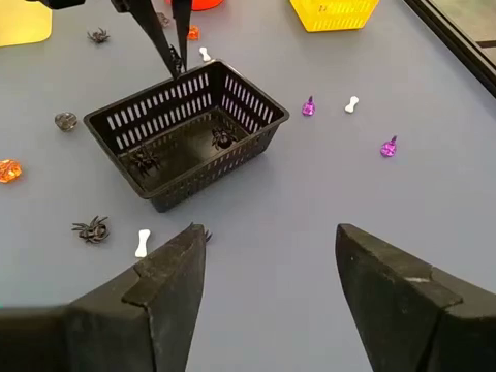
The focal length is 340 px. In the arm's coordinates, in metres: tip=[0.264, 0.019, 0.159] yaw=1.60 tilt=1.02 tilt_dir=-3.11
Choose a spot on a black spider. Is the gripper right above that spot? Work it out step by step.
Black spider: pixel (90, 227)
Where the gripper would land: (253, 354)
Gap right in the picture ~ -0.140 m
Gap up in the picture ~ 0.096 m
Picture right, in the arm's axes = (cos(yaw), sin(yaw)) = (cos(1.60), sin(1.60)) = (-0.029, 1.000)
Picture up, in the arm's axes = (-sin(yaw), cos(yaw)) = (-1.000, -0.029)
Move = gap right * picture right + gap up * picture up = -0.140 * (-0.029, 1.000) + 0.096 * (-1.000, -0.029) = (-0.092, -0.143) m
Goal = tip + move = (0.264, 0.019) + (-0.092, -0.143) = (0.172, -0.124) m
Distance to move = sqrt((-0.092)**2 + (-0.143)**2) = 0.170 m
Lined up (within 0.02 m)? 0.170 >= 0.02, so no
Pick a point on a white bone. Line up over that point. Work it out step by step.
White bone: pixel (142, 243)
Where the gripper would land: (253, 354)
Gap right in the picture ~ -0.093 m
Gap up in the picture ~ 0.083 m
Picture right, in the arm's axes = (cos(yaw), sin(yaw)) = (cos(1.60), sin(1.60)) = (-0.029, 1.000)
Picture up, in the arm's axes = (-sin(yaw), cos(yaw)) = (-1.000, -0.029)
Move = gap right * picture right + gap up * picture up = -0.093 * (-0.029, 1.000) + 0.083 * (-1.000, -0.029) = (-0.080, -0.095) m
Goal = tip + move = (0.264, 0.019) + (-0.080, -0.095) = (0.184, -0.076) m
Distance to move = sqrt((-0.080)**2 + (-0.095)**2) = 0.124 m
Lined up to begin with (within 0.02 m)? 0.124 >= 0.02, so no
